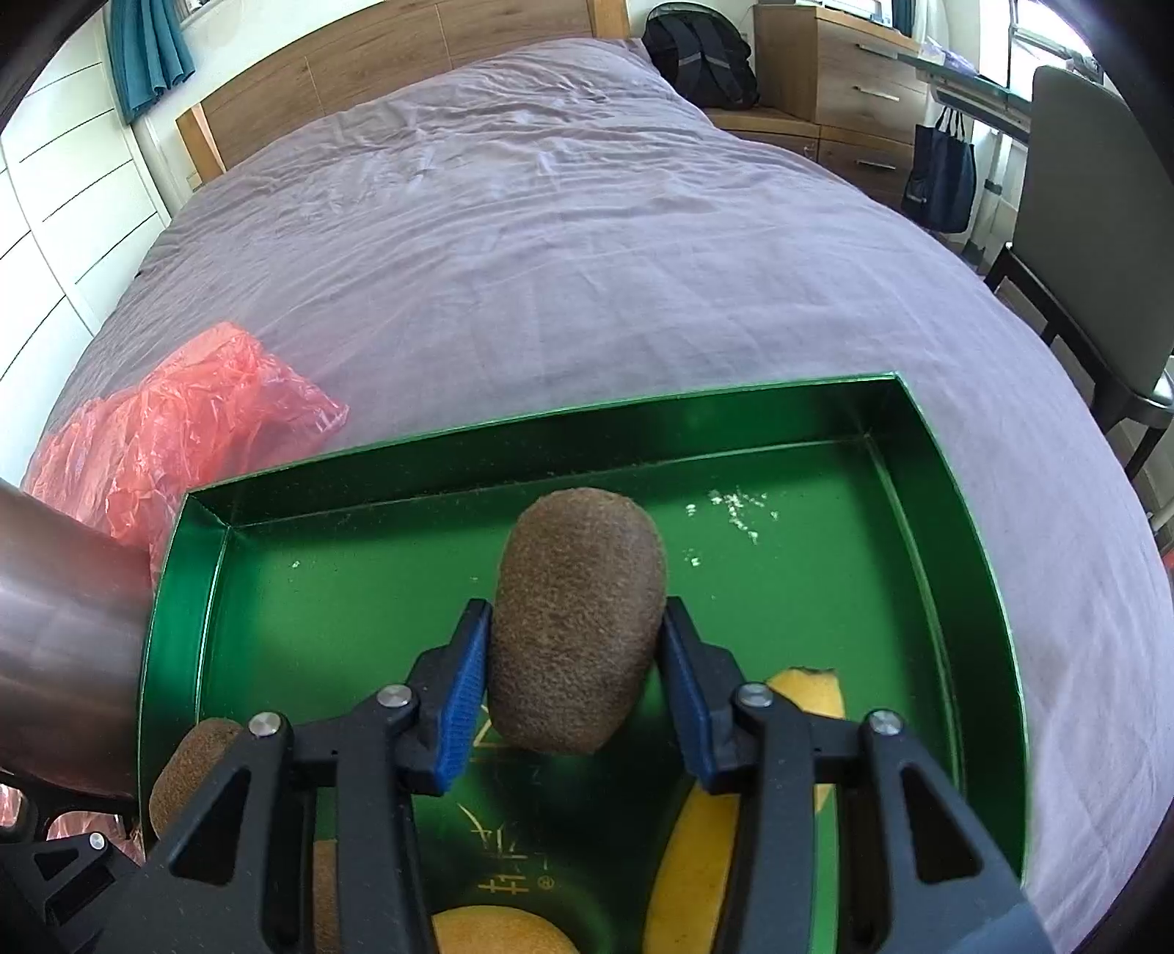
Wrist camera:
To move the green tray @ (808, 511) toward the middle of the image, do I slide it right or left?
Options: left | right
left
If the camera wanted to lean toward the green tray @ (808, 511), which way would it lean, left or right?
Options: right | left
right
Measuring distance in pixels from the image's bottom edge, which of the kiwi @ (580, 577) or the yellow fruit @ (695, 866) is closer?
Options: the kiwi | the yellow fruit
the yellow fruit
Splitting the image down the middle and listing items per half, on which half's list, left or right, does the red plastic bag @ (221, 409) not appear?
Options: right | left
right
